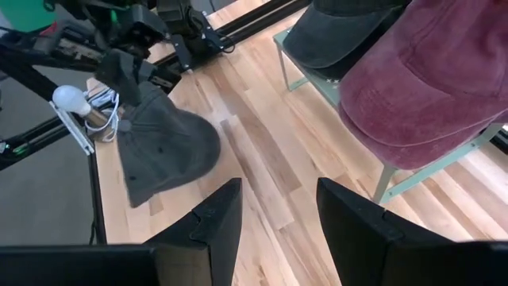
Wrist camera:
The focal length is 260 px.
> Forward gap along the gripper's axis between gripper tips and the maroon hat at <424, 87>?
155 millimetres
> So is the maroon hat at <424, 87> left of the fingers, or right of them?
right
